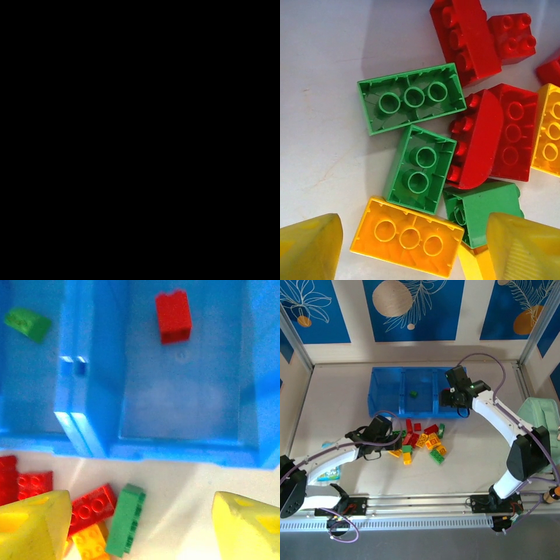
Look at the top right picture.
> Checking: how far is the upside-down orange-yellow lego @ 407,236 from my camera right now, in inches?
Estimated at 5.3 in.
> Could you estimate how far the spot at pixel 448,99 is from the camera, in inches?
Close to 6.0 in.
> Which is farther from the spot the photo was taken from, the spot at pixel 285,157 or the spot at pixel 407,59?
That would be the spot at pixel 407,59.
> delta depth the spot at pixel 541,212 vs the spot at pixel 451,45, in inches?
Just about 1.3 in.
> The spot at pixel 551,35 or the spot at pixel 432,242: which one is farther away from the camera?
That's the spot at pixel 551,35.
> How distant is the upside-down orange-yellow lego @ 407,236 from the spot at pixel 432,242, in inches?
That's roughly 0.7 in.
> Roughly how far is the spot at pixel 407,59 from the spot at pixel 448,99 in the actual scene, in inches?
roughly 1.7 in
